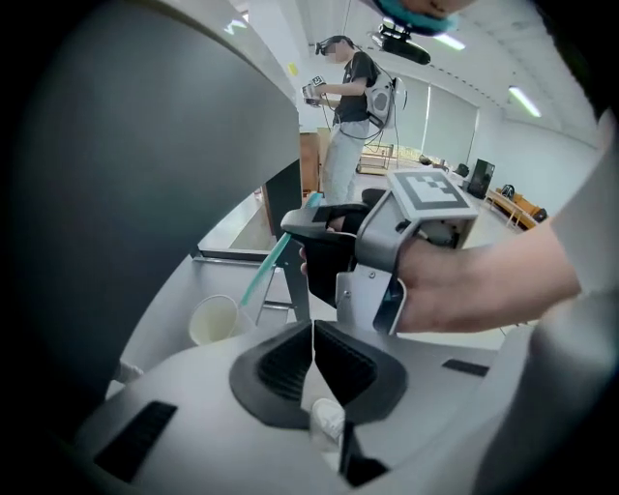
Operator: Depth of the cream paper cup at (213,318) from the viewer in centimetres? Round it.
Robot: roughly 20 centimetres
Operator: checking depth order, the spot at pixel (193,329) or the spot at pixel (312,119) nearer the camera?
Robot: the spot at pixel (193,329)
Operator: In this picture, how far from the camera is the spot at pixel (374,178) in centimetres? Round it.
Robot: roughly 276 centimetres
Operator: the depth at the spot at pixel (412,238) in centimetres? Round it.
Robot: roughly 9 centimetres
Operator: What is the Euclidean distance between the spot at pixel (384,160) and the cream paper cup at (213,318) in centimetres? Round it.
Robot: roughly 410 centimetres
Operator: For this image, is the camera closer to the spot at pixel (392,158) or not, when compared with the spot at pixel (412,293)? (Y/N)
Robot: N
Operator: Camera distance of the spot at pixel (384,160) in centimetres? Round it.
Robot: roughly 297 centimetres
